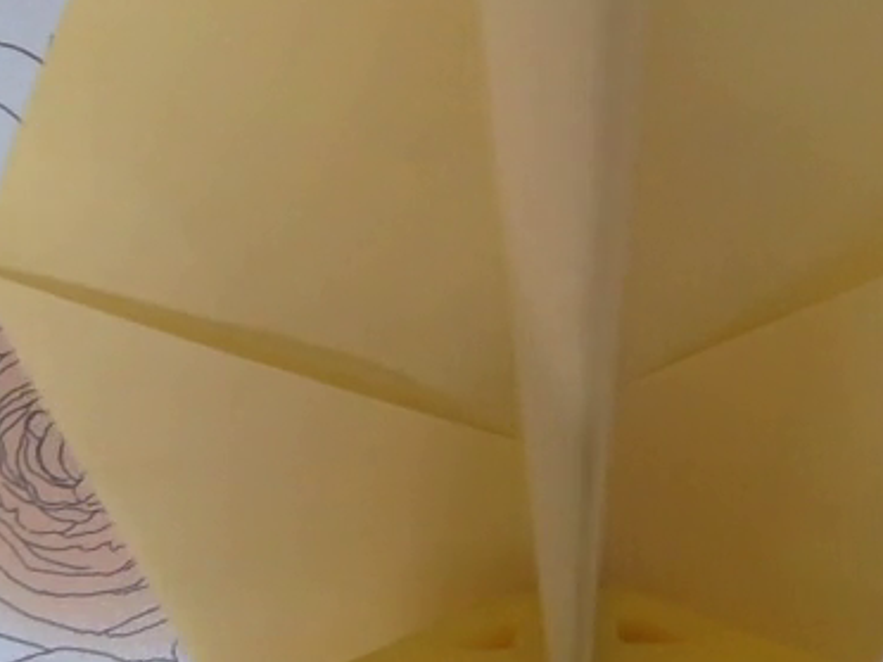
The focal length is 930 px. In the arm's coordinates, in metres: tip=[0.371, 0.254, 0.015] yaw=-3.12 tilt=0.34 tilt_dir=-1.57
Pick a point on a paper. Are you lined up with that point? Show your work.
Paper: pixel (297, 217)
Spot straight below the gripper: (566, 621)
Offset right in the picture ≈ -0.025 m
Offset up in the picture ≈ 0.042 m
Picture right, in the arm's axes = (cos(yaw), sin(yaw)) = (cos(-3.12), sin(-3.12)) = (-1.000, -0.022)
Picture up, in the arm's axes = (-sin(yaw), cos(yaw)) = (0.022, -1.000)
Move = offset right × picture right + offset up × picture up = -0.025 × (-1.000, -0.022) + 0.042 × (0.022, -1.000) = (0.026, -0.041) m
Target = tip + move = (0.371, 0.254) + (0.026, -0.041) = (0.397, 0.213) m
Length of the move = √(0.026² + (-0.041)²) = 0.049 m
Lined up (within 0.02 m)? 0.049 ≥ 0.02, so no
